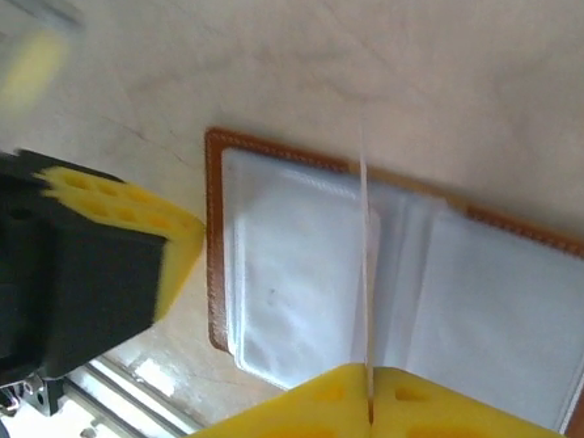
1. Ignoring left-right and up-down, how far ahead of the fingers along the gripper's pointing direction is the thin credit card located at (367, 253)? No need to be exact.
~3 in
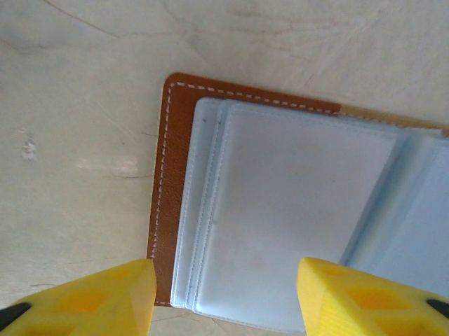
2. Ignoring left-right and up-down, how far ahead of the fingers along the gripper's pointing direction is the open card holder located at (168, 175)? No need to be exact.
~1 in
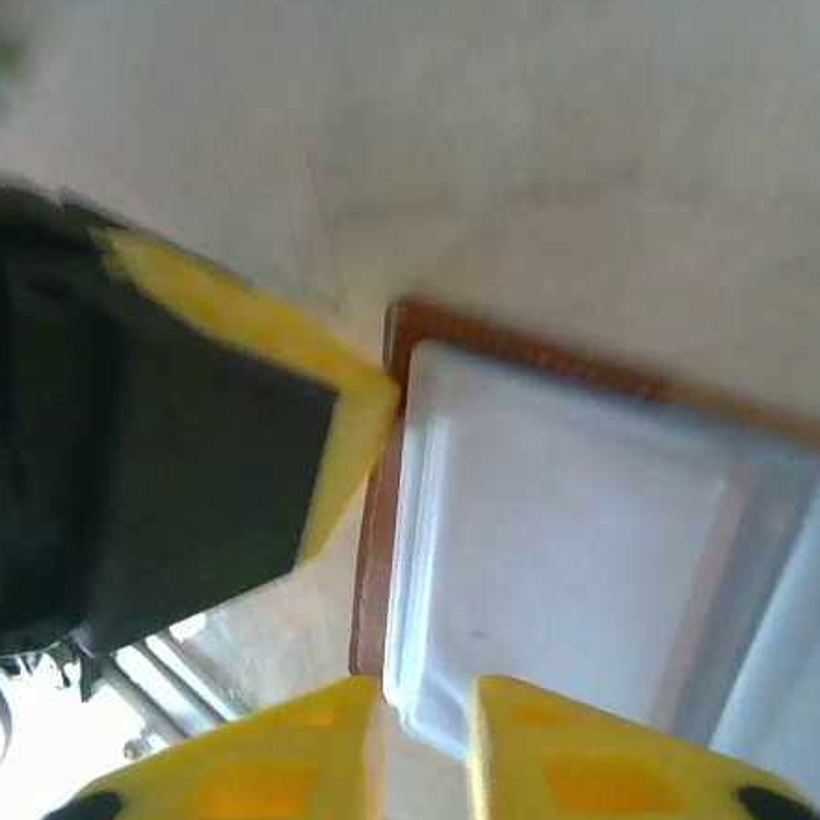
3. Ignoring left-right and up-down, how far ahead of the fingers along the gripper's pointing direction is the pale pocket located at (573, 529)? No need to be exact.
~2 in
